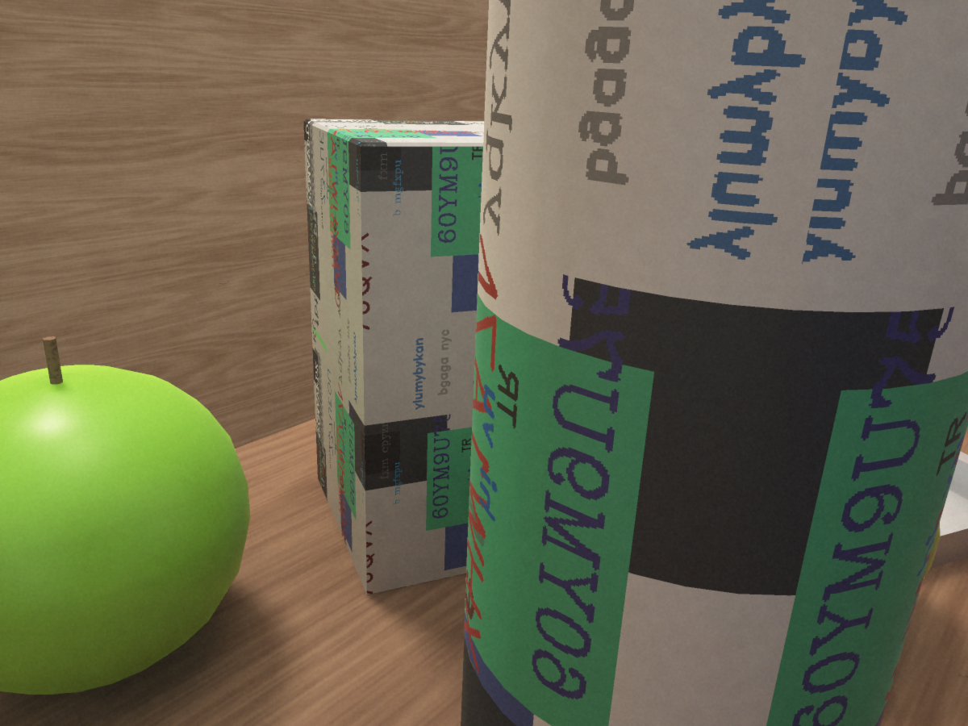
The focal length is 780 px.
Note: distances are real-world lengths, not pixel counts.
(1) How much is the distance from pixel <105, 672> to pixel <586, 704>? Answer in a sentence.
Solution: Going straight from pixel <105, 672> to pixel <586, 704> covers 10.6cm.
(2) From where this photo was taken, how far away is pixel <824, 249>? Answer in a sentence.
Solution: The estimated depth of pixel <824, 249> from the camera is 8.4cm.
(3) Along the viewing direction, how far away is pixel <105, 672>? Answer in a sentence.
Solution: Pixel <105, 672> has a depth from the camera of 16.2cm.
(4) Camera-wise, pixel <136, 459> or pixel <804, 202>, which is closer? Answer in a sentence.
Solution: From the camera's viewpoint, the closer of pixel <136, 459> and pixel <804, 202> is pixel <804, 202>.
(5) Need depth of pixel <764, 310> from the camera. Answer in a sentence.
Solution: As far as I can tell, pixel <764, 310> is 8.7cm from the camera.
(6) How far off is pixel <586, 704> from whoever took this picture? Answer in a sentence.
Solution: The distance from the camera to pixel <586, 704> comes out to 11.3cm.
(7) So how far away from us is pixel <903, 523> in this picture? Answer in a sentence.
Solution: Pixel <903, 523> has a depth from the camera of 10.2cm.
